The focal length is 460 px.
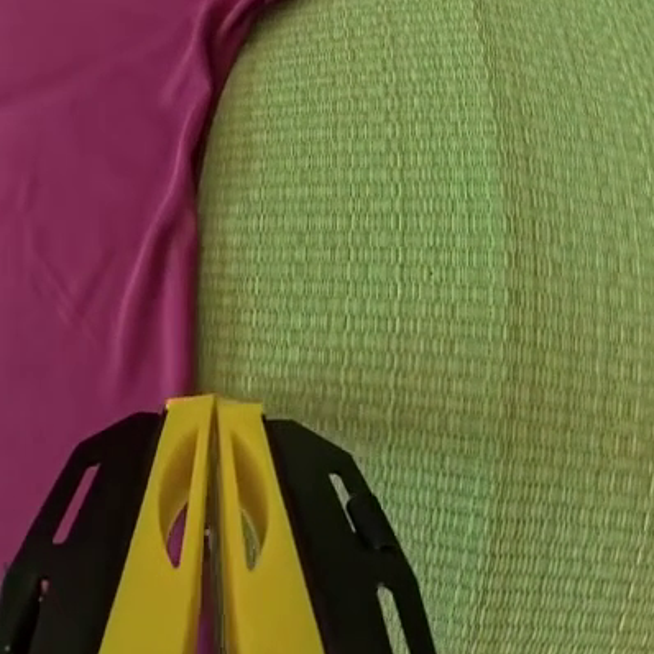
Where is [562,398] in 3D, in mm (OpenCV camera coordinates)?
(109, 28, 201)

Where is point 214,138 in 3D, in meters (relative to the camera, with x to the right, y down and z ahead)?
(-0.058, -0.107, 0.246)

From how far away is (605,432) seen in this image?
0.196 m

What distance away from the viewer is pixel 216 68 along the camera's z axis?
250 mm

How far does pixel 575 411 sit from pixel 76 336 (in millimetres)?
260

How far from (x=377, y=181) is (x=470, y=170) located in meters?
0.046

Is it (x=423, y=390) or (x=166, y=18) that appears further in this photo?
(x=166, y=18)

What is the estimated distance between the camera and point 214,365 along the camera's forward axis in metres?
0.226

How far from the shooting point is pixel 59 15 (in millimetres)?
273

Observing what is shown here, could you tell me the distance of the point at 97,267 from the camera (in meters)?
0.239

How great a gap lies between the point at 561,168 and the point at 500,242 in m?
0.056

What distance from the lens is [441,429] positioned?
0.204 m

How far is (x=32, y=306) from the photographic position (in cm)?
24.2

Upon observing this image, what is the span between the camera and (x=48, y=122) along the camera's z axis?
0.259 meters

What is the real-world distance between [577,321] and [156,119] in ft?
0.804

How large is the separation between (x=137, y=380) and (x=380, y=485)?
134 mm

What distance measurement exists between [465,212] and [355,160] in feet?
0.195

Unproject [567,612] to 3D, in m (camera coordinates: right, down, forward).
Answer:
(0.123, 0.126, 0.181)

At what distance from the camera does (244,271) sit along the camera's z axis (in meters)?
0.232

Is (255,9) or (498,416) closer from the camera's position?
(498,416)
